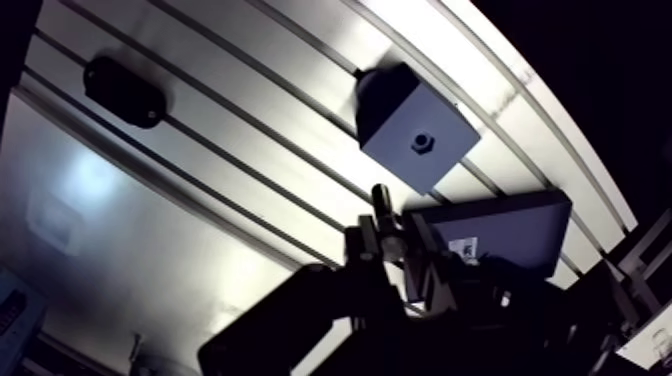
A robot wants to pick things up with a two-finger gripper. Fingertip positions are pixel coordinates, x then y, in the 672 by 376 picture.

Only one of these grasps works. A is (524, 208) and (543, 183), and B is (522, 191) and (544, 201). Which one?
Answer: A

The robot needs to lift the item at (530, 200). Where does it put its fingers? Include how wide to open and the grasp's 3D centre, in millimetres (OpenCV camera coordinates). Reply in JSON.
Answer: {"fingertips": [[544, 215], [571, 228]], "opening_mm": 57, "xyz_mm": [301, 38, 420]}

